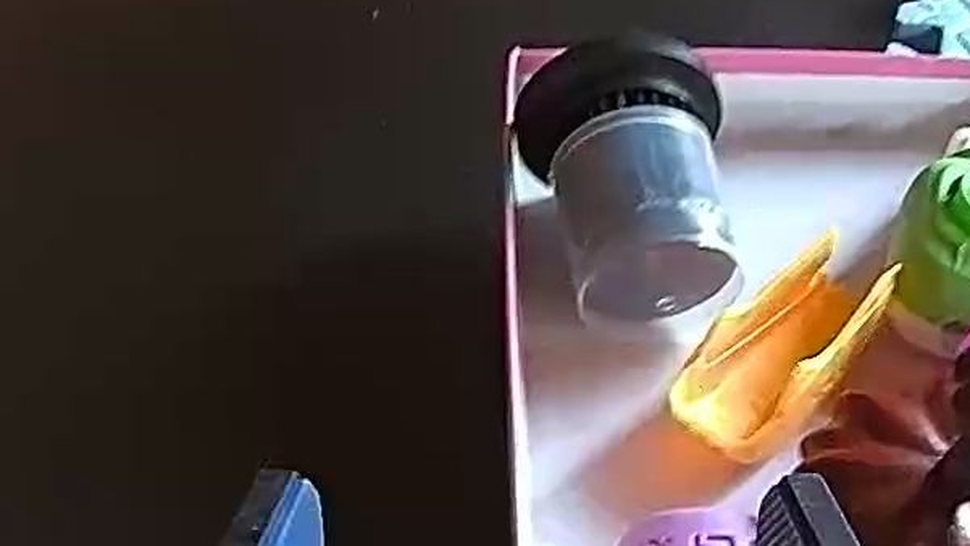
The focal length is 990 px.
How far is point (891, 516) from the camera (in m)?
0.175
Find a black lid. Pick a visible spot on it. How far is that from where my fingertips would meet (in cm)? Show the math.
Where the fingertips would meet: at (532, 488), depth ≈ 13.1 cm
Black lid: at (601, 75), depth ≈ 25.2 cm
Ahead = object depth - fingertip depth = 25.2 - 13.1 = 12.1 cm
Right of the fingertips ≈ 1.7 cm
Down from the fingertips ≈ -7.4 cm
Total distance = sqrt(ahead^2 + right^2 + down^2) = sqrt(12.1^2 + 1.7^2 + (-7.4)^2) = 14.3 cm
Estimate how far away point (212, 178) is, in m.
0.319
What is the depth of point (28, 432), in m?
0.239
